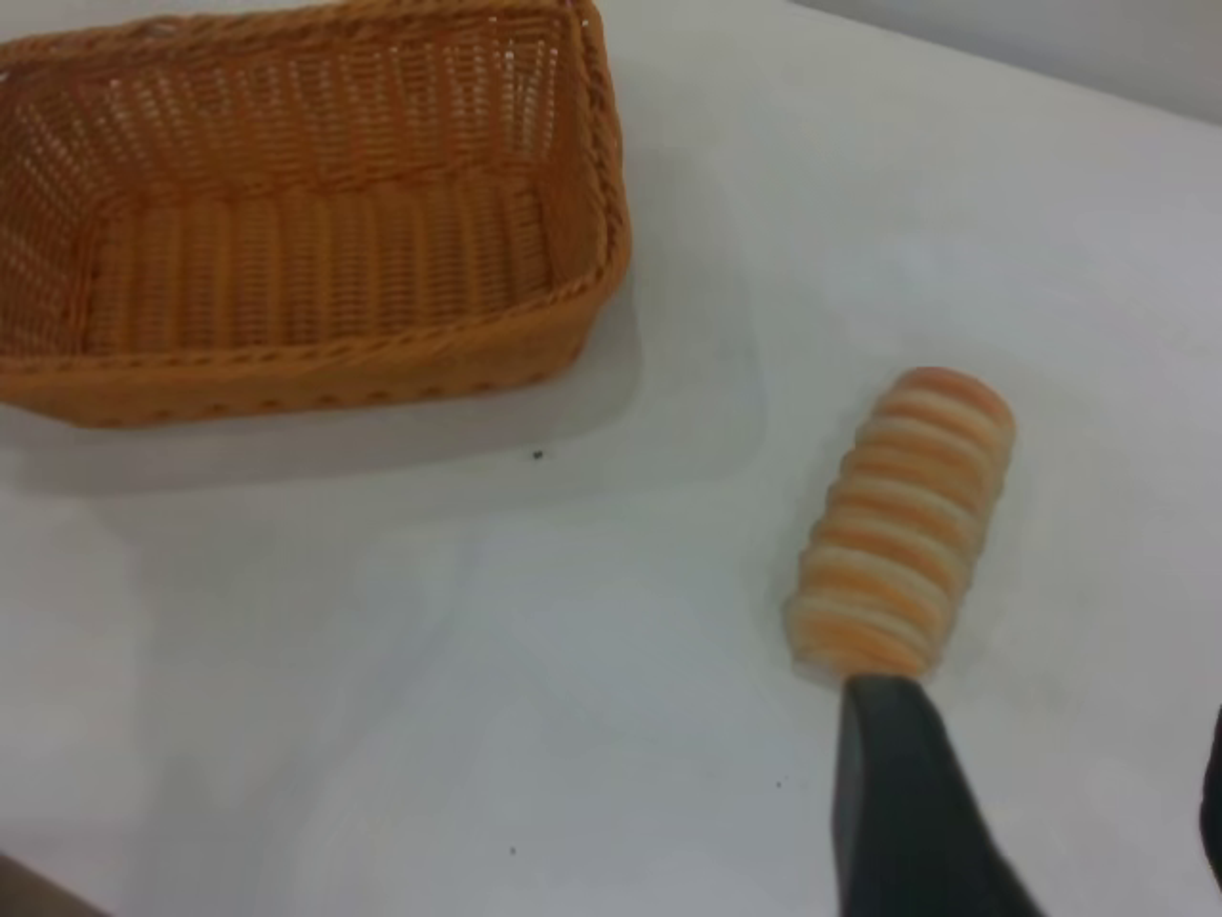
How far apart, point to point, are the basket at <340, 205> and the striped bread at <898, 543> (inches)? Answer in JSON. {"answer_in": 13.2}
